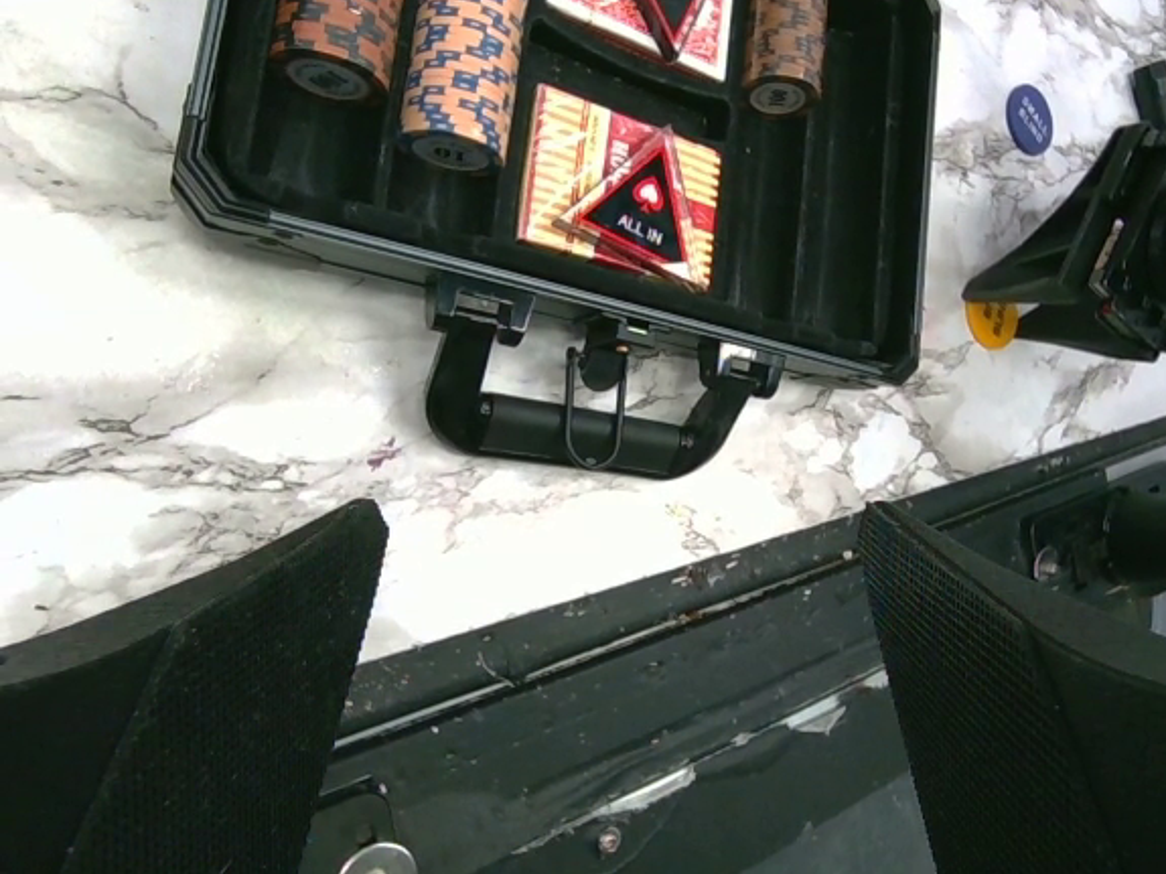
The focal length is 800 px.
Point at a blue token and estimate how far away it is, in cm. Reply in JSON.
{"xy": [1029, 118], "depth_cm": 53.7}
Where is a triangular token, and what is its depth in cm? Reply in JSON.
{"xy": [633, 213], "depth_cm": 32.7}
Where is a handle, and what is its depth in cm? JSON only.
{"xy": [497, 426], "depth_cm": 30.9}
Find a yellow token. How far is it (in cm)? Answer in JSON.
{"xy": [994, 321], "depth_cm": 50.7}
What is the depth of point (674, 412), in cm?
37.5
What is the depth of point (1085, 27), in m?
0.582
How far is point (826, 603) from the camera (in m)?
0.425
